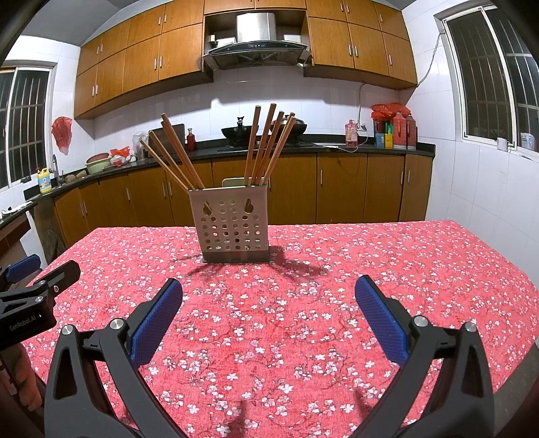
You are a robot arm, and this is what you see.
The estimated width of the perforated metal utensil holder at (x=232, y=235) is 0.13 metres.
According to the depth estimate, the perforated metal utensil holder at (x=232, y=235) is 0.36 metres from the camera.
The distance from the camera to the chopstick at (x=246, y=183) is 0.32 metres.
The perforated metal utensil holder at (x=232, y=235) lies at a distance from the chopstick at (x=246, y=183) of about 0.10 metres.
